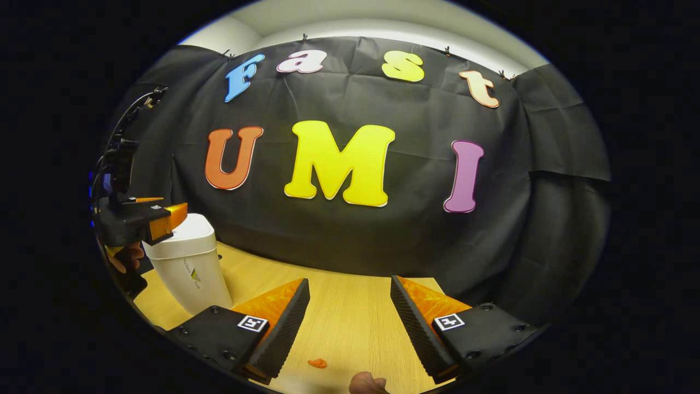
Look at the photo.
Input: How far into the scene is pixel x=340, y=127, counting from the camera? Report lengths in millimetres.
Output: Approx. 575 millimetres.
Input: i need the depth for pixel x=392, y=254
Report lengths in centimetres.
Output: Approx. 65.7 centimetres.
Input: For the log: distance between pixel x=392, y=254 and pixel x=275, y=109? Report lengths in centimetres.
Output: Approx. 82.2 centimetres.
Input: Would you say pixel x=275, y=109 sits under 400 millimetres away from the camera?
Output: No.
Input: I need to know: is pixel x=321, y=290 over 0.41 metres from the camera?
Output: Yes.
